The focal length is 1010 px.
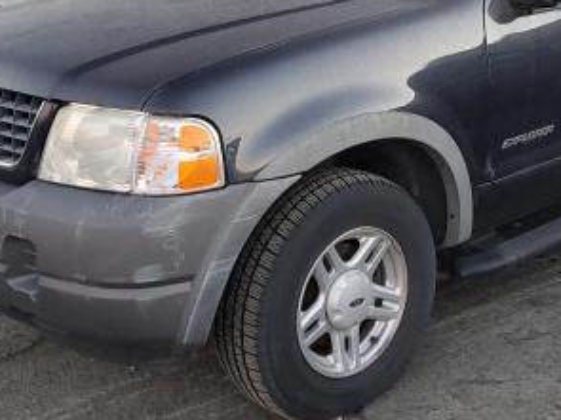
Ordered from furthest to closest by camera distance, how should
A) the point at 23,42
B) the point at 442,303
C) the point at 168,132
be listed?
1. the point at 442,303
2. the point at 23,42
3. the point at 168,132

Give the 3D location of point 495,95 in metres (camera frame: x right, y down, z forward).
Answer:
(0.77, -0.41, 3.59)

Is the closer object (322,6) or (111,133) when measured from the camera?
(111,133)

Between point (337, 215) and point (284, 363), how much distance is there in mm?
476

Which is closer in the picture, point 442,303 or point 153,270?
point 153,270

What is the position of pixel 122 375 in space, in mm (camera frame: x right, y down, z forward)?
(-571, 603, 3859)

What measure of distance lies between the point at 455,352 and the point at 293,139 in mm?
1286

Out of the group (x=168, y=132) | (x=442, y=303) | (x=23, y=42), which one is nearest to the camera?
(x=168, y=132)

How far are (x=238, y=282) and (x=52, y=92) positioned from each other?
78 centimetres

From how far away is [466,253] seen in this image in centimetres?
394

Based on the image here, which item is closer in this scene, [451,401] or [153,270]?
[153,270]

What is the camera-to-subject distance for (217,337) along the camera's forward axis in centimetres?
317

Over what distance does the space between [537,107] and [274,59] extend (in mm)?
1214

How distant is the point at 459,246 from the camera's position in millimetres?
3836

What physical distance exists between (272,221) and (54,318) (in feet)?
2.22

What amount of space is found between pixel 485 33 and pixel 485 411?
4.32 feet

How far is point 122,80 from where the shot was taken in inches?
116

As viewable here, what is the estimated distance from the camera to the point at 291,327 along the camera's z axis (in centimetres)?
311

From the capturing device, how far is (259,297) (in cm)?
302

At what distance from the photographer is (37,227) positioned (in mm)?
2951

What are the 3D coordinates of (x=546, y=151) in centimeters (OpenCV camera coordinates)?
(103, -23, 385)

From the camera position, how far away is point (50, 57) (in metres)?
3.19

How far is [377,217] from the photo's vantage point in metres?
3.24
